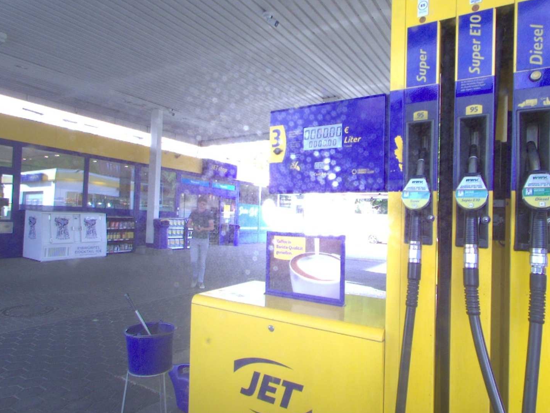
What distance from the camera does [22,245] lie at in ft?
31.7

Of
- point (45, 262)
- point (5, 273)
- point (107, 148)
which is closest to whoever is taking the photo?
point (5, 273)

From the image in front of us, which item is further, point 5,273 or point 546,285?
point 5,273

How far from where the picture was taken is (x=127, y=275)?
845 centimetres

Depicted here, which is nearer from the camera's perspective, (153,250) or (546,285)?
(546,285)

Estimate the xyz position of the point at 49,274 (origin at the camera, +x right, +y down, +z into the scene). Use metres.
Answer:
(-4.81, 1.39, 7.90)

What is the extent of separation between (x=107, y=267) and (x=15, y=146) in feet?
12.8

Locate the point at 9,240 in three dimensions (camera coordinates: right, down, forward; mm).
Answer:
(-6768, 833, 9393)

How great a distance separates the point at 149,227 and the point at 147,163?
7.25 feet

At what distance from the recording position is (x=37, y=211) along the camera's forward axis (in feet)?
30.6

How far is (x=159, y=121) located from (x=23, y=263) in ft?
19.1

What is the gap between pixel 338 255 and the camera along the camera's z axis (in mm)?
15810

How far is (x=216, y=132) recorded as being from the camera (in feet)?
51.5

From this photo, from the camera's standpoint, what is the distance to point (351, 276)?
1010 centimetres

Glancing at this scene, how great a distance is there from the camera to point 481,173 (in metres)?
1.21

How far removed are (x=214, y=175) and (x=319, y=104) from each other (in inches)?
577

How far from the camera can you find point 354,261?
44.7ft

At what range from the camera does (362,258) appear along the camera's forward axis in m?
15.1

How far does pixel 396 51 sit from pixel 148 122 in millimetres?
14392

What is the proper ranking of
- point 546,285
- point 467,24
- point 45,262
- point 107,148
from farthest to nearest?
point 107,148 → point 45,262 → point 546,285 → point 467,24

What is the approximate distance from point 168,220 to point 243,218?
6.01m

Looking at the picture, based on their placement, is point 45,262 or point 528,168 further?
point 45,262

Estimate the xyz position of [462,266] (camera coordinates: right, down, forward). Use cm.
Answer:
(361, 111, 737)
